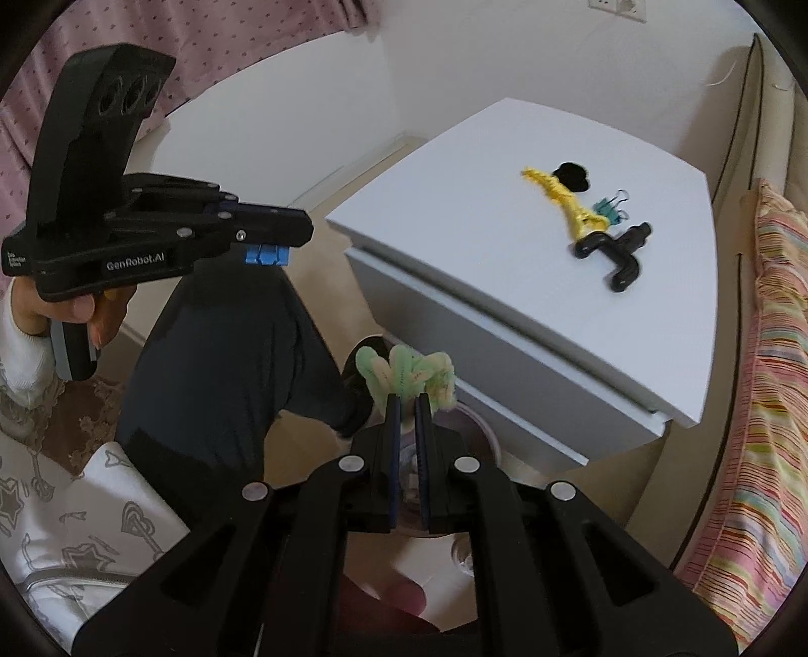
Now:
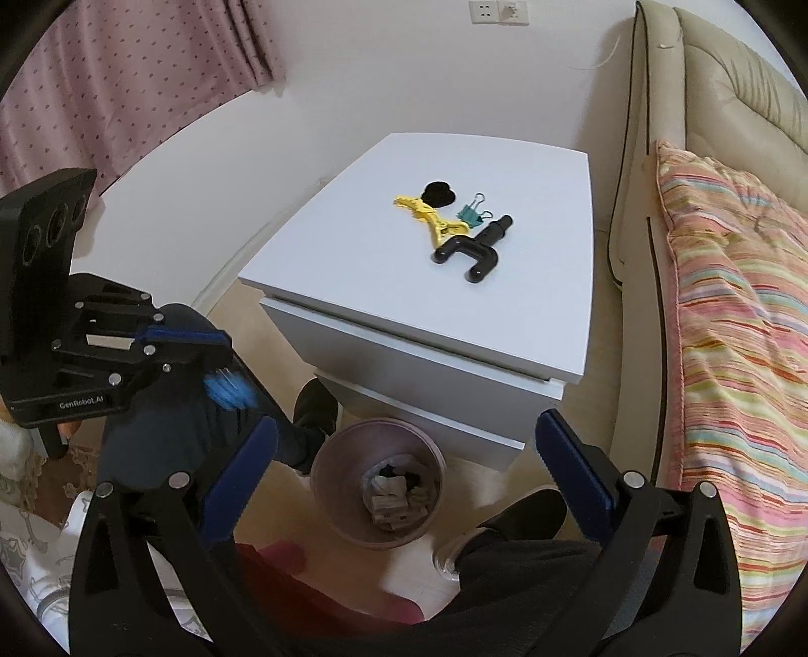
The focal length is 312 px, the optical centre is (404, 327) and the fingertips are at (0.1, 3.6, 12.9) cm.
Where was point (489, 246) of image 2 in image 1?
[630, 253]
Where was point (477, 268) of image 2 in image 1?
[621, 277]
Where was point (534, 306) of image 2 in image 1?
[667, 333]
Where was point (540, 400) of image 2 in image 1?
[639, 431]
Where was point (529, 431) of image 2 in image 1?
[605, 454]
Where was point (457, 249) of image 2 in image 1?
[598, 248]
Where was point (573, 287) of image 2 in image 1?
[700, 321]
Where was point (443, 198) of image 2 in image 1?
[578, 184]
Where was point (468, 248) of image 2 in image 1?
[610, 250]
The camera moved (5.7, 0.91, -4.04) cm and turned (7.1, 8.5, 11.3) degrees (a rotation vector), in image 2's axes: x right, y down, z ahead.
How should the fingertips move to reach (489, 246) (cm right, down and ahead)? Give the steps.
In image 1: (630, 253)
Lens distortion: too large to triangulate
Depth by eye ≈ 25.6 cm
Right of the camera ≈ 7.4 cm
Down from the camera ≈ -7.0 cm
From the fingertips = (right, down, depth) - fingertips = (7.4, -7.0, 25.6) - (0.1, 3.6, 12.9) = (7.3, -10.6, 12.7) cm
Between the fingers? no
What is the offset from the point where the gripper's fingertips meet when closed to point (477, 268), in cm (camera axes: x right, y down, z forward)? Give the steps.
In image 1: (621, 277)
Lens distortion: too large to triangulate
Depth by eye ≈ 24.1 cm
Right of the camera ≈ 5.9 cm
Down from the camera ≈ -4.7 cm
From the fingertips = (right, down, depth) - fingertips = (5.9, -4.7, 24.1) - (0.1, 3.6, 12.9) = (5.8, -8.3, 11.2) cm
Between the fingers? no
